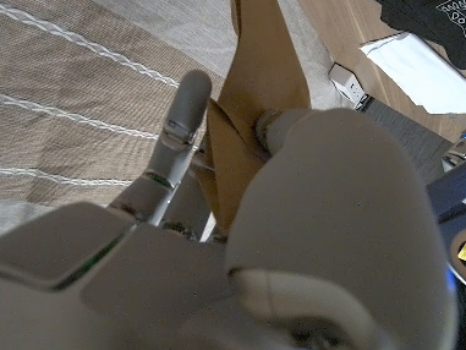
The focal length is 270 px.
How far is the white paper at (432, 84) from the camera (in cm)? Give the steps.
Actual size ≈ 21.5 cm
Edge pixels: (382, 39), (465, 113)
Size in pixels = √((465 − 382)² + (113 − 39)²) = 111 px
Depth = focal length × actual size ÷ size in pixels = 270 × 21.5 ÷ 111 = 52.3 cm
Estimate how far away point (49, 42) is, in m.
0.355
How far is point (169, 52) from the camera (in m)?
0.455
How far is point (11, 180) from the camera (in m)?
0.405
